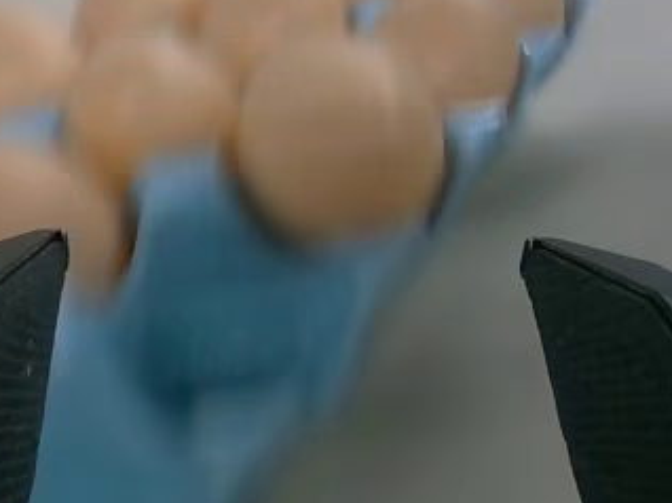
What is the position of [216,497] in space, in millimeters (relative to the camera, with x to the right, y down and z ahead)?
(-20, 41, 139)

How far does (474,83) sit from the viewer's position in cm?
19.2

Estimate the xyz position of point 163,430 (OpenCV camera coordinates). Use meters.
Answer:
(-0.030, 0.031, 0.144)

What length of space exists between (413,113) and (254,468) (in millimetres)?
75

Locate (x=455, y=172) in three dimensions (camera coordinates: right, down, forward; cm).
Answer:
(2.5, -1.7, 18.1)

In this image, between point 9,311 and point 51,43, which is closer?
point 9,311

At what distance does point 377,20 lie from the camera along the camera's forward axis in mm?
207

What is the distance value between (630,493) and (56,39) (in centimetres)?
18.3

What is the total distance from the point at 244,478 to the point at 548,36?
138 mm

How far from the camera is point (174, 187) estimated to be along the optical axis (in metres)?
0.161

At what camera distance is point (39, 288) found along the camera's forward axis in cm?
9.0

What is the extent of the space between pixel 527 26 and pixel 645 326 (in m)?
0.150

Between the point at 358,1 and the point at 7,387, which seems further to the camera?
the point at 358,1

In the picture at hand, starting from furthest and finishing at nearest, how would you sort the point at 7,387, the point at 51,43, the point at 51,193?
1. the point at 51,43
2. the point at 51,193
3. the point at 7,387

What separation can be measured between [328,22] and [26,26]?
3.15 inches

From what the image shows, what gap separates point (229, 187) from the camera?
16.9 cm

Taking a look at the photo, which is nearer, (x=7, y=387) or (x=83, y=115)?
(x=7, y=387)

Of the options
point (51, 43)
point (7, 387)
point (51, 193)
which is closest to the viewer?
point (7, 387)

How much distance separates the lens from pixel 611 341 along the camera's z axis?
87mm

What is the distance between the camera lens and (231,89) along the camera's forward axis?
183mm

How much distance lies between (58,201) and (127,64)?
40 millimetres

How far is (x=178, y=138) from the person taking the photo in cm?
17.3

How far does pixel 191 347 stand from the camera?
0.156 m
